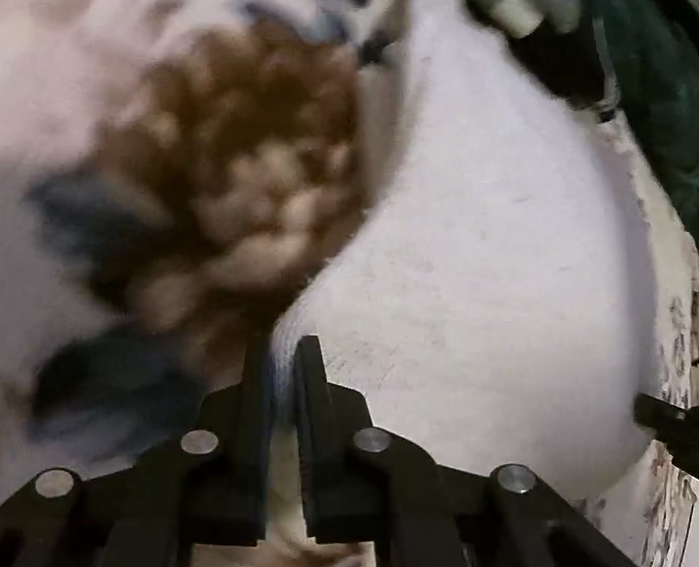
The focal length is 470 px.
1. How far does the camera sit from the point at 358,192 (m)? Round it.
Around 0.17 m
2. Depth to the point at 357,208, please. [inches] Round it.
Around 7 in
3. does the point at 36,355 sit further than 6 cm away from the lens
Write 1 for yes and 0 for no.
1
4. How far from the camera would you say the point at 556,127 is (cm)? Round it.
Around 28 cm
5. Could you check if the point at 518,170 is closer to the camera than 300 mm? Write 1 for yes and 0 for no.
1
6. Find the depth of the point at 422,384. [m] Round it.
Around 0.16 m
